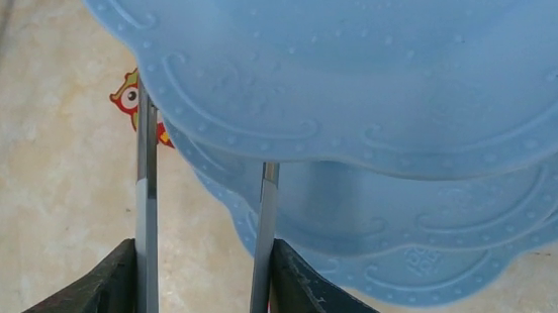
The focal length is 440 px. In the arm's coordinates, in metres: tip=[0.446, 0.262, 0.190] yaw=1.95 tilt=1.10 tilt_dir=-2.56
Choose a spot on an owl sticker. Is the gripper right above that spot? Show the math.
Owl sticker: at (124, 97)
Going straight down, the gripper lands at: (302, 261)
Error right in the picture ≈ -0.133 m
Error up in the picture ≈ 0.131 m
Picture right, in the arm's axes = (cos(yaw), sin(yaw)) = (cos(1.95), sin(1.95)) = (-0.370, 0.929)
Picture up, in the arm's axes = (-sin(yaw), cos(yaw)) = (-0.929, -0.370)
Move = error right * picture right + error up * picture up = -0.133 * (-0.370, 0.929) + 0.131 * (-0.929, -0.370) = (-0.072, -0.172) m
Goal = tip + move = (0.446, 0.262) + (-0.072, -0.172) = (0.374, 0.090) m
Length of the move = sqrt((-0.072)^2 + (-0.172)^2) = 0.186 m
Lined up (within 0.02 m)? 0.186 >= 0.02, so no
